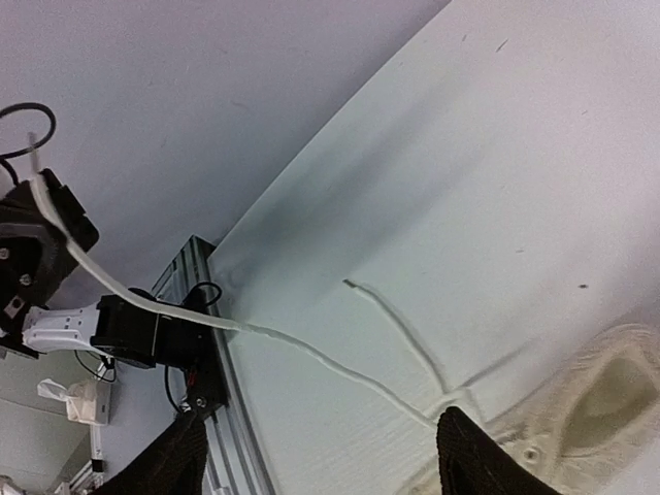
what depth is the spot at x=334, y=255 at Estimated at 38.7 centimeters.
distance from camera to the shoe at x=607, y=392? Roughly 12.8 centimeters from the viewpoint.
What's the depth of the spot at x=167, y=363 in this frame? Close to 41.5 centimeters.
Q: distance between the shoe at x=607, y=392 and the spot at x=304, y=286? About 31.8 centimeters, straight-line.
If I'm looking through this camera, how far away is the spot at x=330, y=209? I'd estimate 42.1 centimeters.
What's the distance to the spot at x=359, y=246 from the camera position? Somewhere near 36.9 centimeters.
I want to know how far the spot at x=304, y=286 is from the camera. Maybe 39.9 centimeters.
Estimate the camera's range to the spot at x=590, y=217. The depth is 22.2 centimeters.
